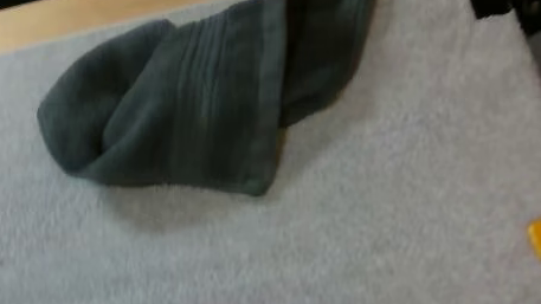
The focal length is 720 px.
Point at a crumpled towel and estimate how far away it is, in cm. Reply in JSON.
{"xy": [204, 89], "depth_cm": 50.1}
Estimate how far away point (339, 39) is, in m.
0.545
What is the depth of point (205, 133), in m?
0.498
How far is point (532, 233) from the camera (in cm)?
45.6
